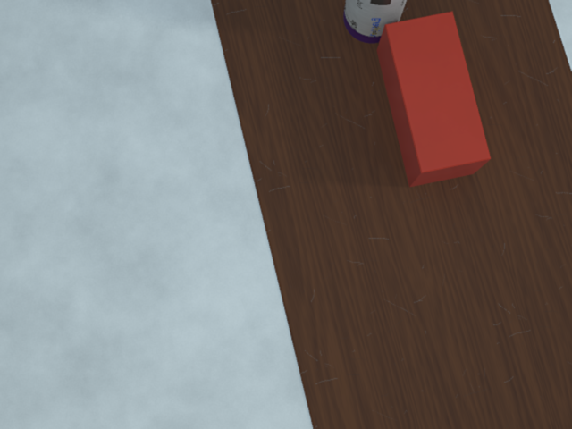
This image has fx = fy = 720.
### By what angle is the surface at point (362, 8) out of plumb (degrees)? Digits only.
0

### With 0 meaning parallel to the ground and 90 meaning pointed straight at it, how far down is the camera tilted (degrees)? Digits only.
81

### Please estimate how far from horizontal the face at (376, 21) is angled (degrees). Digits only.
90

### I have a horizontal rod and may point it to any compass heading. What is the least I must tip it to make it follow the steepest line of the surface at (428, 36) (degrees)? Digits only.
0

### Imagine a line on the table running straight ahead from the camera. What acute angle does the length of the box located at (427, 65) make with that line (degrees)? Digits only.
11

